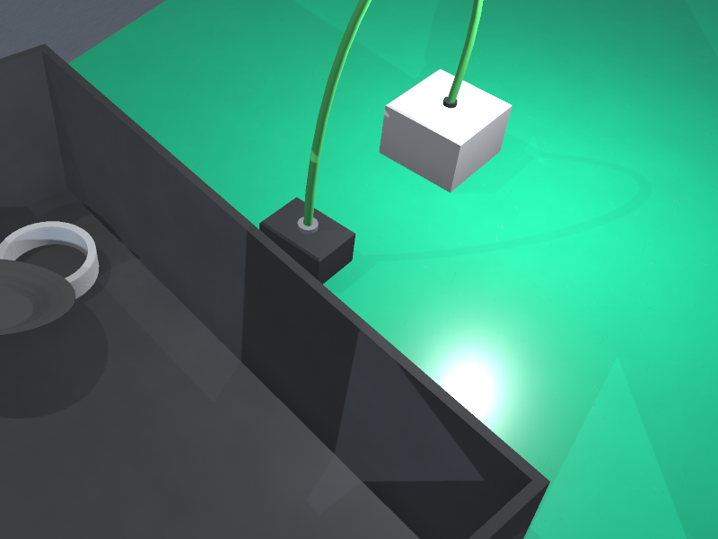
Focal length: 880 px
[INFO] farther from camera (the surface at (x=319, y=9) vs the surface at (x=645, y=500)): The surface at (x=319, y=9).
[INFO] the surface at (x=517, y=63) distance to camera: 119 centimeters.
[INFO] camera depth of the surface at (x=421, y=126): 96 centimeters.
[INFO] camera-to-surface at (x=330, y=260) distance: 85 centimeters.
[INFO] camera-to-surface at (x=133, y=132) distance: 74 centimeters.
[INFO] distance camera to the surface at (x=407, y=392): 60 centimeters.
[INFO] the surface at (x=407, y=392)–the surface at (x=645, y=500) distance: 27 centimeters.
